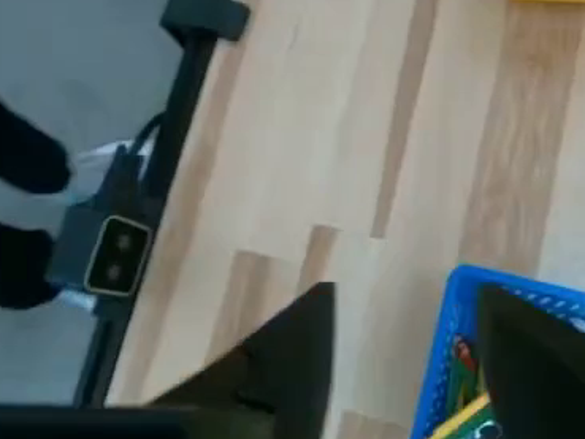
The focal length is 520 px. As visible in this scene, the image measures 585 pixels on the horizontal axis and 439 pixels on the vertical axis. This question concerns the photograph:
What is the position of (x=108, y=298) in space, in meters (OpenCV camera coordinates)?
(-0.111, 0.049, 0.333)

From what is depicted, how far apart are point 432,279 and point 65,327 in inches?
35.42

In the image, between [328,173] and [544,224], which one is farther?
[328,173]

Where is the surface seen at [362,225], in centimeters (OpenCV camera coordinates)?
(4.3, 0.4, 30.8)

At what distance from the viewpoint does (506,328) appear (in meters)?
0.082

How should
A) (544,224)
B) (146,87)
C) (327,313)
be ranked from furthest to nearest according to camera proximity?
1. (146,87)
2. (544,224)
3. (327,313)

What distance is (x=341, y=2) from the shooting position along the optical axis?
0.340 meters

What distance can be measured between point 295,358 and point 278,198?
25.4 centimetres

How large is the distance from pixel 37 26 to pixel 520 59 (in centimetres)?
117.4

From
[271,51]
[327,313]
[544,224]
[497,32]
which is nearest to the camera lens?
[327,313]

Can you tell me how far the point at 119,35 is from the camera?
3.679 ft

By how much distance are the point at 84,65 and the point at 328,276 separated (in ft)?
3.288

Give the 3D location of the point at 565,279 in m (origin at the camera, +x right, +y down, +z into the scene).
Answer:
(0.153, 0.034, 0.273)

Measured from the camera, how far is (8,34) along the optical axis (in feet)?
3.969

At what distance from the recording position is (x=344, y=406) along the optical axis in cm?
29.0

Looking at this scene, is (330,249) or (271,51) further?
(271,51)

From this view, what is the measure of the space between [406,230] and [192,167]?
0.144 meters

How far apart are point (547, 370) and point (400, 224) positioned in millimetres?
236

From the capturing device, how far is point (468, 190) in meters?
0.296

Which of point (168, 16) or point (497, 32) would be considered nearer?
point (497, 32)

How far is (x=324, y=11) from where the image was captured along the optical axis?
342 millimetres

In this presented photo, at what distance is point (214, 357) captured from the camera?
31.5 centimetres

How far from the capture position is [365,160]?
0.315 m
